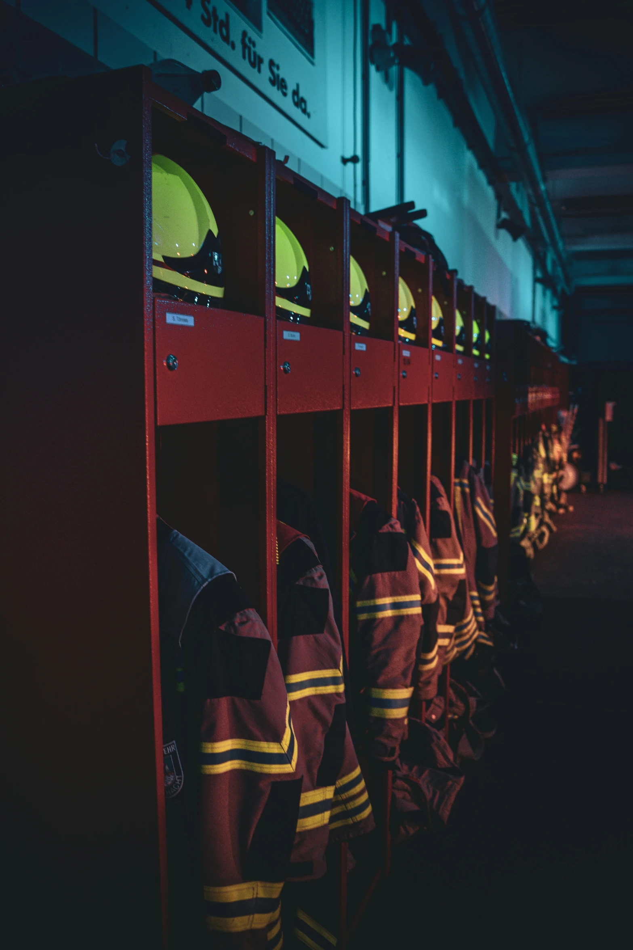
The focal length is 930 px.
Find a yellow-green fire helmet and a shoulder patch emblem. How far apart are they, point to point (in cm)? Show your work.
Yellow-green fire helmet: pixel (182, 237), depth: about 165.3 cm
Shoulder patch emblem: pixel (172, 771), depth: about 162.7 cm
Difference in the image plane: about 93.6 cm
Depth difference = 165.3 - 162.7 = 2.6 cm
Straight-line distance = sqrt(difference in the image plane^2 + depth difference^2) = sqrt(93.6^2 + 2.6^2) = 93.6 cm
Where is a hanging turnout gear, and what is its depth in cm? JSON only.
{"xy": [317, 707], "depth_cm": 195.7}
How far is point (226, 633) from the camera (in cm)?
164.6
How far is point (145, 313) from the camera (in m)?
1.466
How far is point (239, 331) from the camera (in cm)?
170.6
